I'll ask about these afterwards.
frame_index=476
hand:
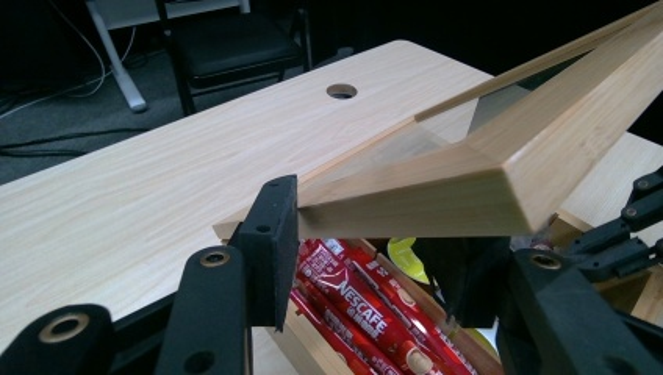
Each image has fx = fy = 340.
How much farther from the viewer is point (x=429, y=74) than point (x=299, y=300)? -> Point (x=429, y=74) is 37.9 centimetres farther back.
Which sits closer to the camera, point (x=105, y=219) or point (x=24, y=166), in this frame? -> Point (x=105, y=219) is closest.
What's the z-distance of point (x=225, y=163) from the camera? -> It's 41.4 centimetres away.
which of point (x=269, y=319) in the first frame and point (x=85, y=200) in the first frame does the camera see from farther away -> Point (x=85, y=200) in the first frame lies farther out.
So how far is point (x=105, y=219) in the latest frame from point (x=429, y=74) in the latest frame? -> That's roughly 53.0 centimetres.
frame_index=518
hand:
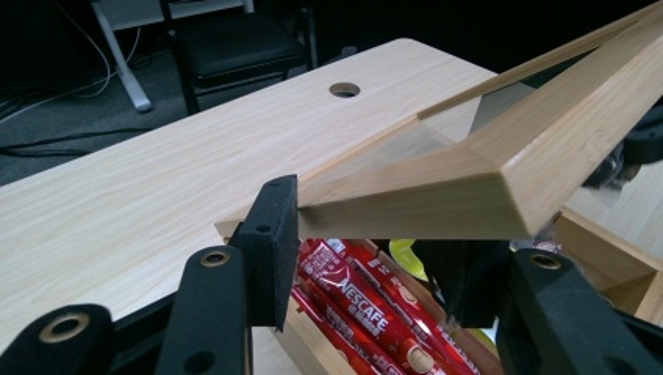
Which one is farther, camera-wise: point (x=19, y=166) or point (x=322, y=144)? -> Point (x=19, y=166) lies farther out.
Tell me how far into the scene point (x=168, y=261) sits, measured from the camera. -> Its depth is about 31.6 centimetres.
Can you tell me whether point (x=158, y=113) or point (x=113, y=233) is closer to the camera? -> It looks like point (x=113, y=233) is nearer.
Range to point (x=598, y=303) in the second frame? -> Roughly 5.8 centimetres from the viewpoint.
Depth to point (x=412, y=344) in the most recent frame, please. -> Roughly 19.0 centimetres from the viewpoint.
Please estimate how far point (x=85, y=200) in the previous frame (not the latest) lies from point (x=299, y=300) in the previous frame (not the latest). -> It's about 29.1 centimetres.
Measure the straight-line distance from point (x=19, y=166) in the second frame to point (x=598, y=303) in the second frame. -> Around 178.1 centimetres.
